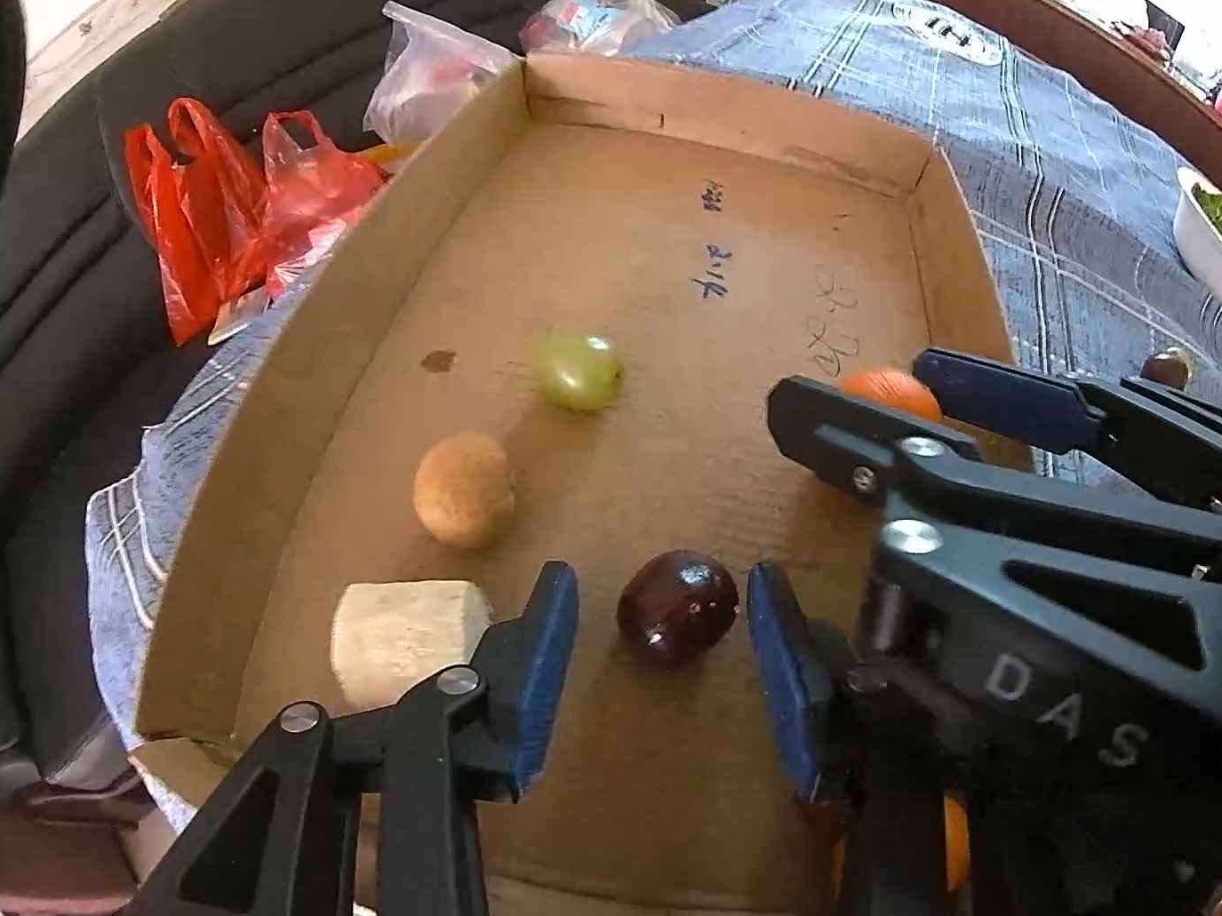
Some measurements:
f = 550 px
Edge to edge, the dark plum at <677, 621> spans 29 millimetres.
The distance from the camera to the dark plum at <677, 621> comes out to 114 millimetres.
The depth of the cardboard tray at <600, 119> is 236 millimetres.
